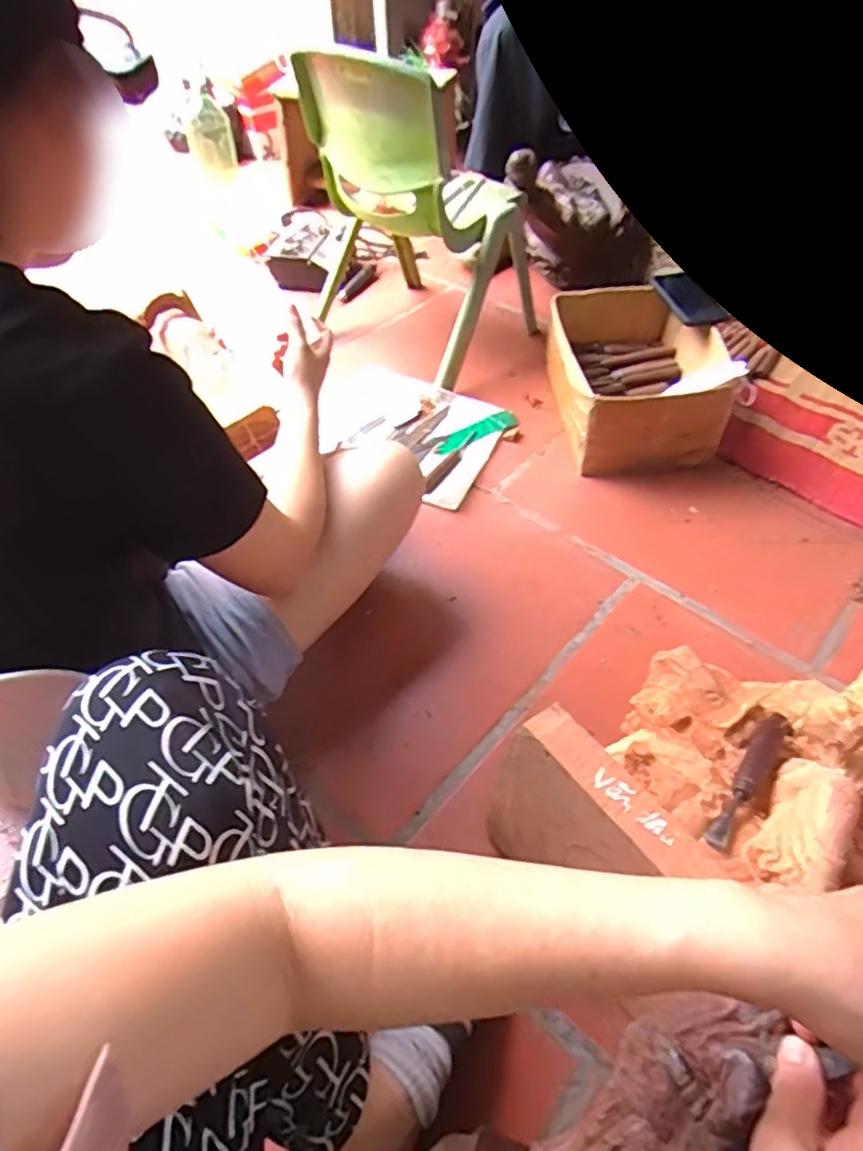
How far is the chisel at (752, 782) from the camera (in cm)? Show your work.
Edge pixels: (781, 715), (716, 851)
Actual span: about 13.1 cm
Span in pixels = sqrt((781 - 716)^2 + (851 - 715)^2) = 151 px
Focal length: about 630 px
Distance from the camera = focal length * actual span / span in pixels = 630 * 13.1 / 151 = 54.7 cm
